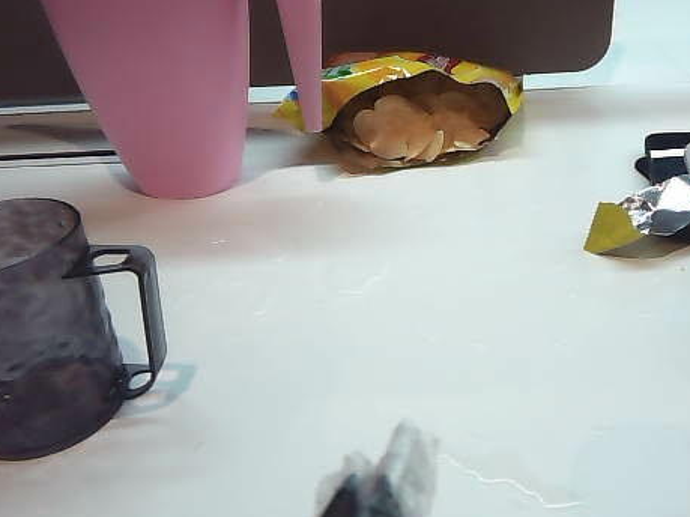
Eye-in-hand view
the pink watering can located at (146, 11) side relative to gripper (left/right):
left
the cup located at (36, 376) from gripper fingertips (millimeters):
263
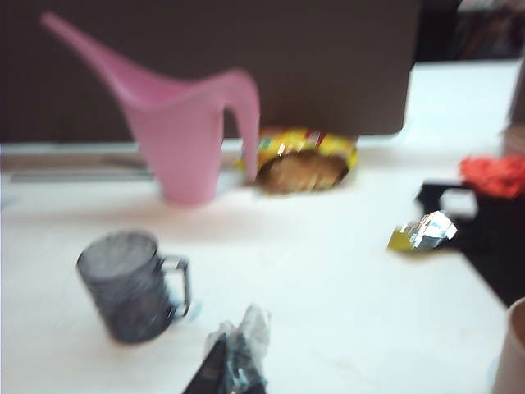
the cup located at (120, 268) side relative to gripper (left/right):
left
